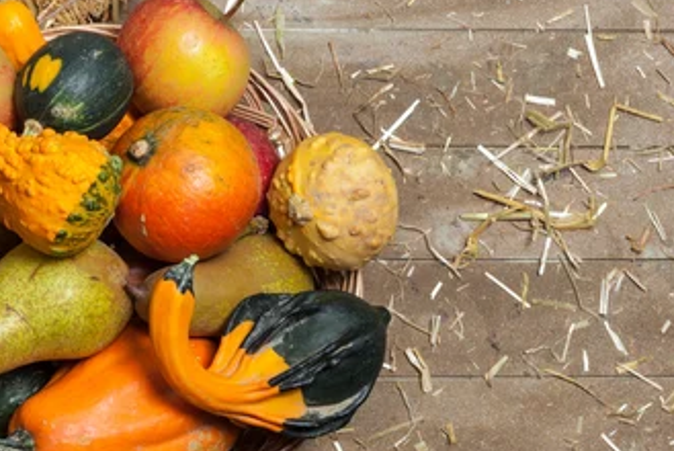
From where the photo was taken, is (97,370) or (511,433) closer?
(97,370)

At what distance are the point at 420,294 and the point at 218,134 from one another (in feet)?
2.50

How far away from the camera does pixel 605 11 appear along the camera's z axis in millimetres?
2886

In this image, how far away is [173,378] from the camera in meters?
2.21

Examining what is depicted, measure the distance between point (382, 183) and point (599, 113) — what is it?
72 centimetres

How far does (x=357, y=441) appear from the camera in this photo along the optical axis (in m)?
2.86

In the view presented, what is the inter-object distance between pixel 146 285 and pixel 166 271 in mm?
94

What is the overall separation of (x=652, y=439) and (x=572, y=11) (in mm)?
1001

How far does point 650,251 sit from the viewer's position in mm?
2907

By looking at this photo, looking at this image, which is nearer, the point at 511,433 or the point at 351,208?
the point at 351,208

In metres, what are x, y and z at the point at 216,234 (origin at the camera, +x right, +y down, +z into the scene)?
(-0.22, 0.02, 2.31)

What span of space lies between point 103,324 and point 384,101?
89 cm

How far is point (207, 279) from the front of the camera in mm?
2372

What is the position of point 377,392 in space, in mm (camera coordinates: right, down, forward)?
(92, 377, 2857)

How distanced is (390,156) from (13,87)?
89 centimetres

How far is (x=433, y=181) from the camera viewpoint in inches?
113

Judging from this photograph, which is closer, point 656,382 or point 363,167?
point 363,167

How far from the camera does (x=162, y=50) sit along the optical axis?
240cm

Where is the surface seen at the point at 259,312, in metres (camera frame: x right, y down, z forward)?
(-0.14, 0.16, 2.33)

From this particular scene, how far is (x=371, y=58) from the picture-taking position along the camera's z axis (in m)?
2.84

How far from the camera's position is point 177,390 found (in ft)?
7.38
